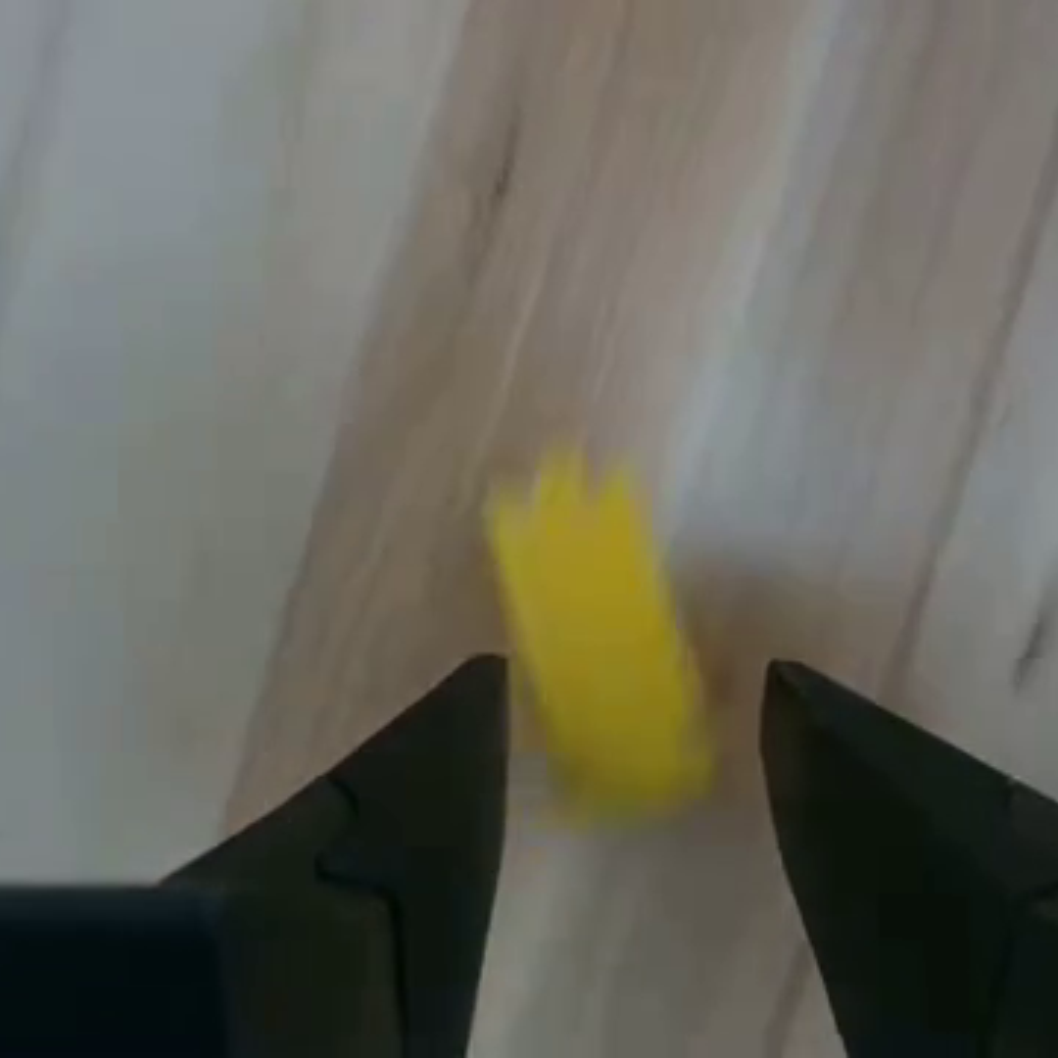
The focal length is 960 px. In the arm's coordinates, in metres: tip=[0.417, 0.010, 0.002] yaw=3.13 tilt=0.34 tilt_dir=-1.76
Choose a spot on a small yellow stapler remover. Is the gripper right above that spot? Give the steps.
Small yellow stapler remover: pixel (595, 653)
Spot straight below the gripper: (637, 697)
Gap right in the picture ≈ -0.005 m
Gap up in the picture ≈ 0.006 m
Picture right, in the arm's axes = (cos(yaw), sin(yaw)) = (cos(3.13), sin(3.13)) = (-1.000, 0.012)
Picture up, in the arm's axes = (-sin(yaw), cos(yaw)) = (-0.012, -1.000)
Move = gap right × picture right + gap up × picture up = -0.005 × (-1.000, 0.012) + 0.006 × (-0.012, -1.000) = (0.005, -0.006) m
Target = tip + move = (0.417, 0.010) + (0.005, -0.006) = (0.422, 0.004) m
Length of the move = √(0.005² + (-0.006)²) = 0.008 m
Lined up (within 0.02 m)? 0.008 < 0.02, so yes
